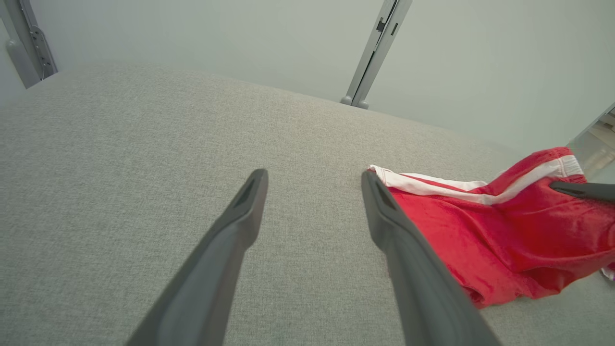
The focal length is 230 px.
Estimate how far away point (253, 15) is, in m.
0.67
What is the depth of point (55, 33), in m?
0.67
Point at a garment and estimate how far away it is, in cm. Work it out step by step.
Position in the image: (520, 237)
Edge pixels: (491, 182), (503, 303)
Apparent size = sqrt((503 - 491)^2 + (303 - 182)^2) = 122 px
Actual size: about 14.8 cm
Depth = focal length * actual size / apparent size = 230 * 14.8 / 122 = 27.9 cm
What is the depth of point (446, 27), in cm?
69.9
